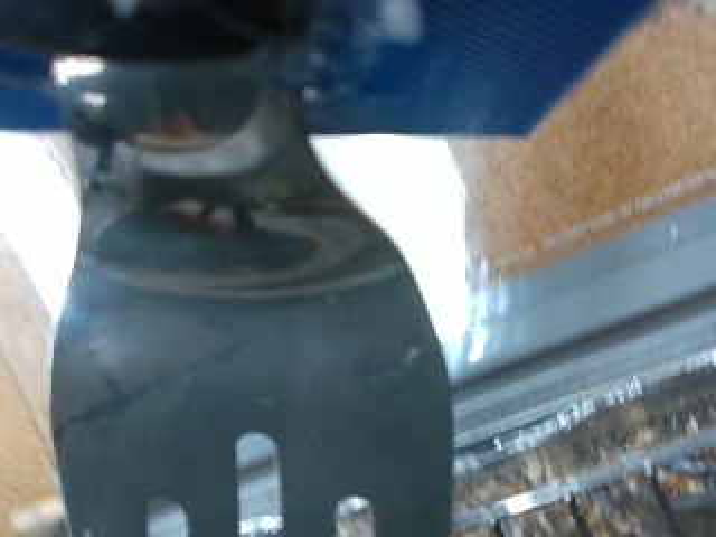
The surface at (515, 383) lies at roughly 20.3 cm from the camera.
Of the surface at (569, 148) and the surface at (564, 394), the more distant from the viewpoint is the surface at (569, 148).
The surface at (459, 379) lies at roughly 21.3 cm from the camera.
